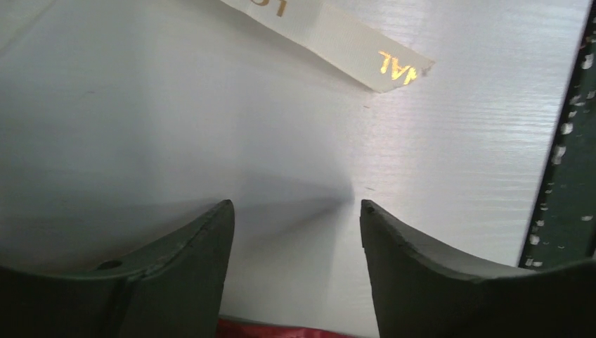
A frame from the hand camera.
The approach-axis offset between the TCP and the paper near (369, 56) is 4.9 cm.
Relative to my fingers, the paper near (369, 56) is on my right.
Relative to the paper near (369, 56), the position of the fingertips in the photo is lower.
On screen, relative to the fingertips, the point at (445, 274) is lower.
